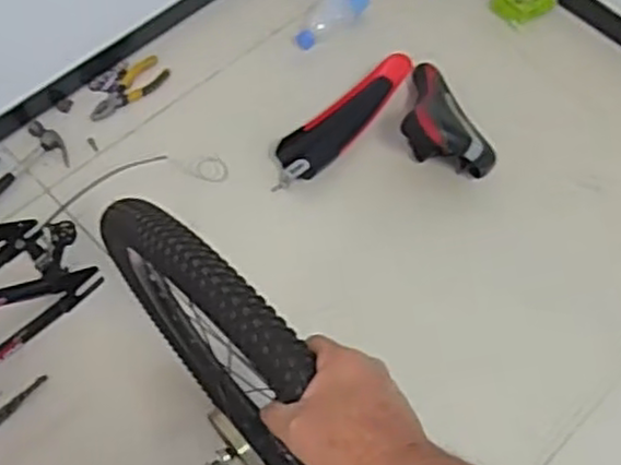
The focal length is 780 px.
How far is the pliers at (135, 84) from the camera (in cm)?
128.6
